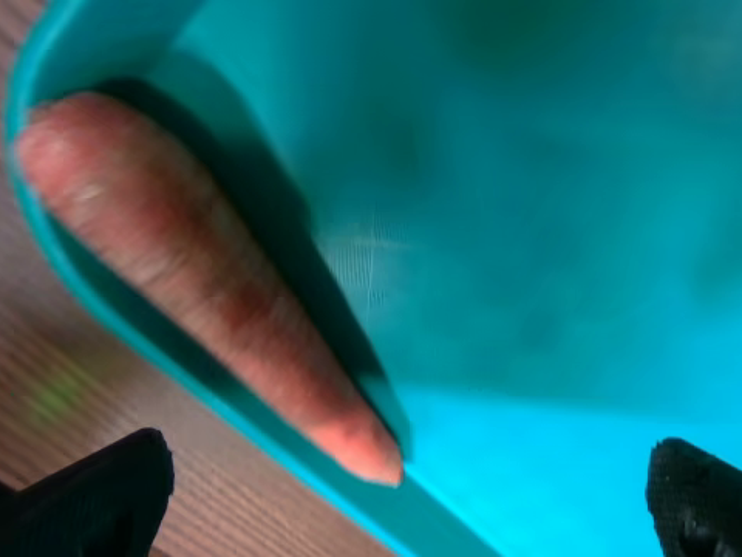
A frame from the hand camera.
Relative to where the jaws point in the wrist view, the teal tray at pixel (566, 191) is 1.6 inches up.
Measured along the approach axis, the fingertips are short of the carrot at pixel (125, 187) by 0.8 inches.
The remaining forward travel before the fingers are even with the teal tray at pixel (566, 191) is 1.5 inches.
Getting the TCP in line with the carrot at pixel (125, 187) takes 2.0 inches to the left and 1.8 inches up.
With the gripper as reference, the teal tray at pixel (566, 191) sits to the right.
